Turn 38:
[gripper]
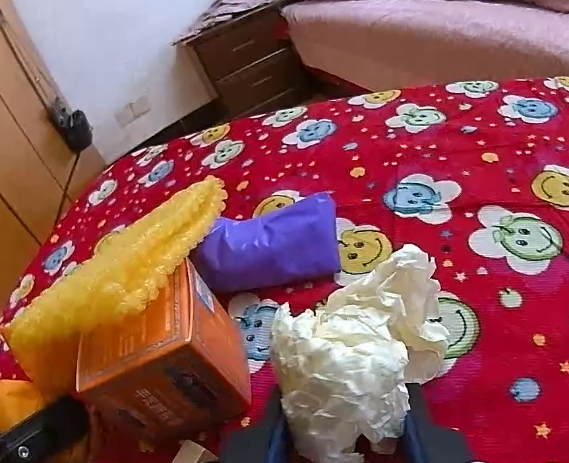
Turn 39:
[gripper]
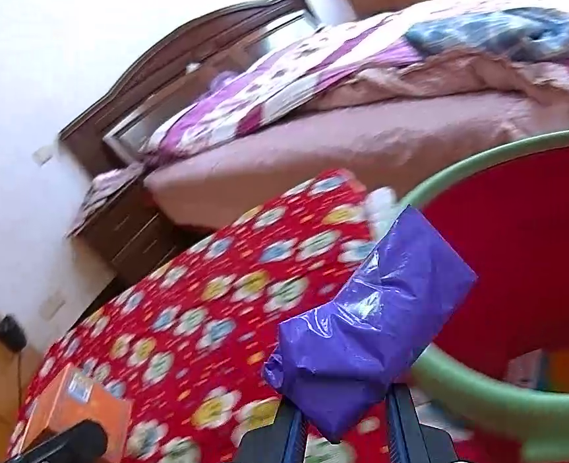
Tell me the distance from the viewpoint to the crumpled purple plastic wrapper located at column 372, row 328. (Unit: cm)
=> 10.8 cm.
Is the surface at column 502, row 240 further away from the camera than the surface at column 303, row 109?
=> No.
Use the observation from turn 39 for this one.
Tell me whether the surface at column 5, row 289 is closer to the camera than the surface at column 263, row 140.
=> No.
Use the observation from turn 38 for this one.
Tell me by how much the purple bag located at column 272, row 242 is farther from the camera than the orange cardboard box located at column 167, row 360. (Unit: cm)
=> 5.7 cm.
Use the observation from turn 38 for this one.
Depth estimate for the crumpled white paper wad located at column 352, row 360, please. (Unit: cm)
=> 9.4 cm.
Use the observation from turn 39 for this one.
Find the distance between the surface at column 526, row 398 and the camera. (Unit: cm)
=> 13.2 cm.
